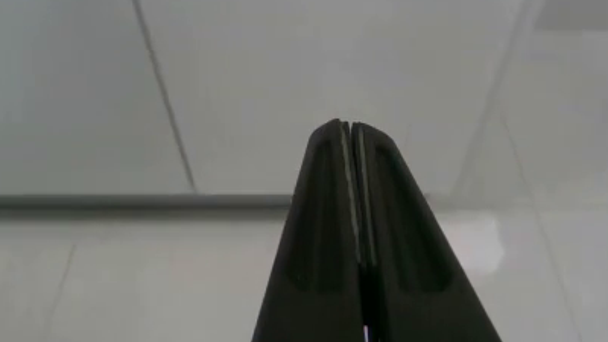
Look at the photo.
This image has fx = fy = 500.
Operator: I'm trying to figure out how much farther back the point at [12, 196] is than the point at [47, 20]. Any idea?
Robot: 32.3 cm
